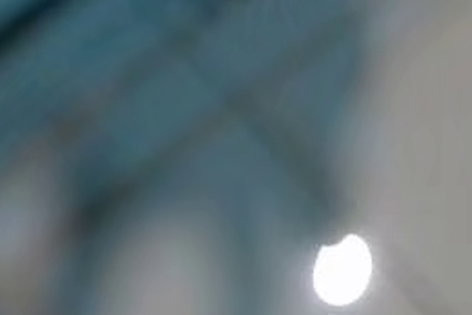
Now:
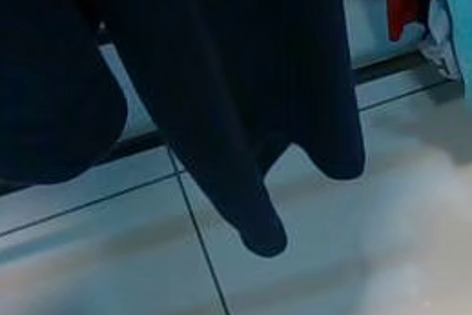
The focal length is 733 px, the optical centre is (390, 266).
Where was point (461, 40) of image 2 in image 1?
out of view
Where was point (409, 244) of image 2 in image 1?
out of view
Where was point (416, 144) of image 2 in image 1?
out of view
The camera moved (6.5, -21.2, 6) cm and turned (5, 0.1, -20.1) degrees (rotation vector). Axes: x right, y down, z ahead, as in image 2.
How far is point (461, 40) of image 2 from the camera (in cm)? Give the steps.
Match in image 1: out of view, so can't triangulate
Estimated depth: about 69.3 cm
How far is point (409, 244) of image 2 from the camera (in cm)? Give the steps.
Match in image 1: out of view, so can't triangulate
Estimated depth: about 79.7 cm
